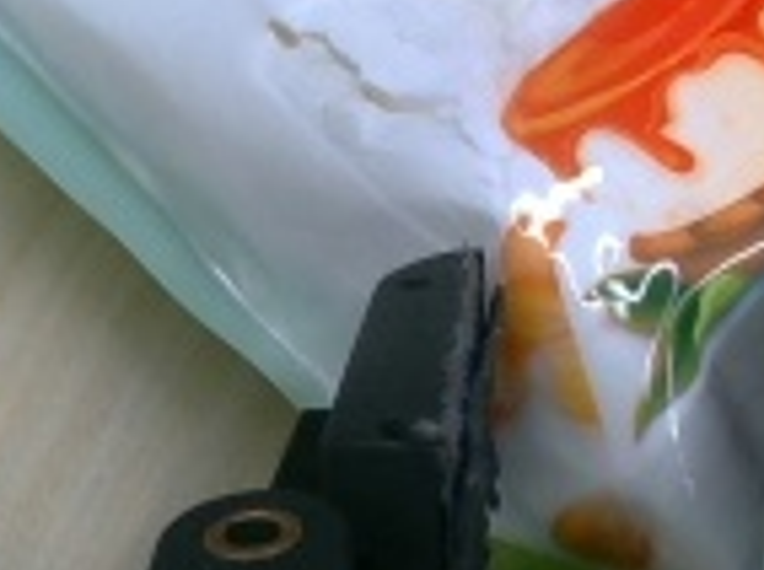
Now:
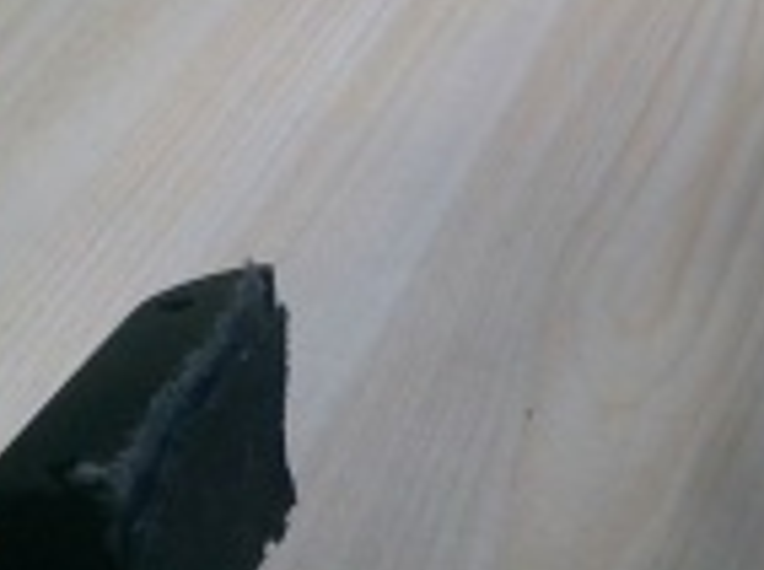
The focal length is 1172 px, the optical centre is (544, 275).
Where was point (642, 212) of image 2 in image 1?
out of view
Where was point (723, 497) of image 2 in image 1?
out of view
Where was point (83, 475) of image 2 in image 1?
on the gripper
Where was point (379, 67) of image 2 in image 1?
out of view
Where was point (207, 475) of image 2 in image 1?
on the gripper
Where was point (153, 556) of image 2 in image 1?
on the gripper
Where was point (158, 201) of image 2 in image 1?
out of view
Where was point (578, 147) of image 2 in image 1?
out of view
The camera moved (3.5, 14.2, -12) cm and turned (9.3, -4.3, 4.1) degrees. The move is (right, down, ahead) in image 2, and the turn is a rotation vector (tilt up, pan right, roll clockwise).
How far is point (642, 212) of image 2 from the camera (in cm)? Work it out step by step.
Match in image 1: out of view, so can't triangulate
Depth by eye ≈ 19.2 cm
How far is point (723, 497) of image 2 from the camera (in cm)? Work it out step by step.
Match in image 1: out of view, so can't triangulate
Depth by eye ≈ 16.2 cm
